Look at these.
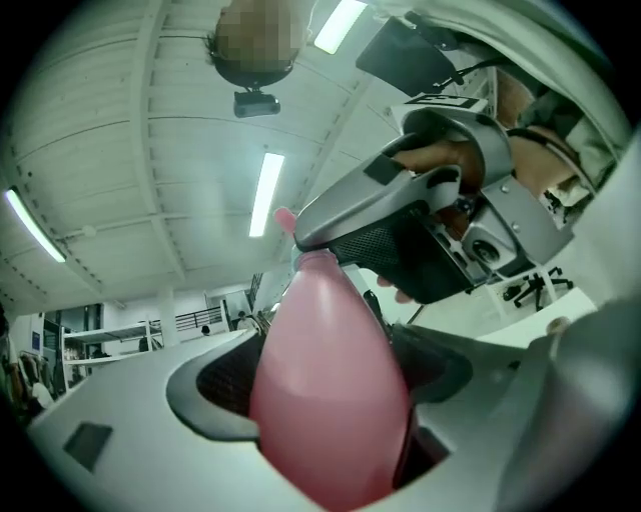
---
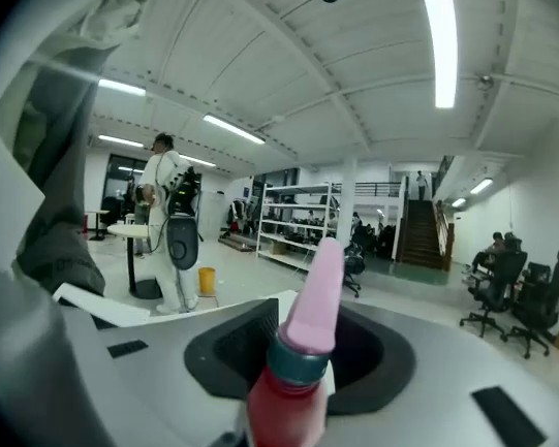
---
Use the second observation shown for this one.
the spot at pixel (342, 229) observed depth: 9.4 feet
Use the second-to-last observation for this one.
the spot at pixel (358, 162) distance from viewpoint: 6.3 feet
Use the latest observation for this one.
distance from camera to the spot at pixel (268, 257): 12.7 feet
